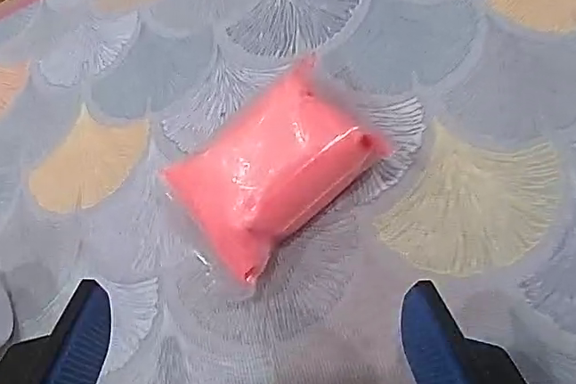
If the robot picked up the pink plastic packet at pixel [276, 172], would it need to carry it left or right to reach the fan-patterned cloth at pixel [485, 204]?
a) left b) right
b
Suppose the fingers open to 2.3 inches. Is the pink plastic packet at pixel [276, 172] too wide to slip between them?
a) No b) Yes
a
